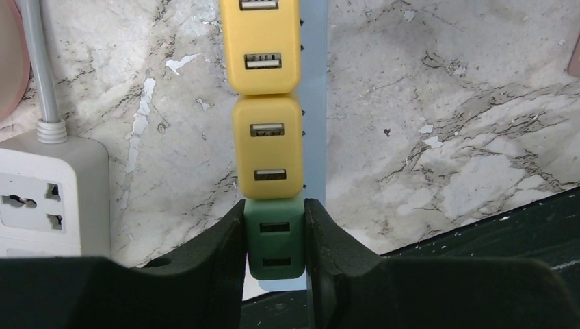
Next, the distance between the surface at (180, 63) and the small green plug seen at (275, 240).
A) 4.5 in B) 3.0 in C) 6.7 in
A

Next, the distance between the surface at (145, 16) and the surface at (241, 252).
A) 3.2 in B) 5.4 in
B

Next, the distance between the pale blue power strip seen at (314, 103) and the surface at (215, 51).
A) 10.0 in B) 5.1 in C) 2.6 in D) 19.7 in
C

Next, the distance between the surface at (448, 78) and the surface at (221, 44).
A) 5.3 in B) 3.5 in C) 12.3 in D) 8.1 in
A

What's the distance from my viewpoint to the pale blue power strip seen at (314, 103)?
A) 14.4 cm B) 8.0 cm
A

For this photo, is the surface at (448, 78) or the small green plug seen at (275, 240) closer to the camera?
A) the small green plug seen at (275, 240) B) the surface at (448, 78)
A

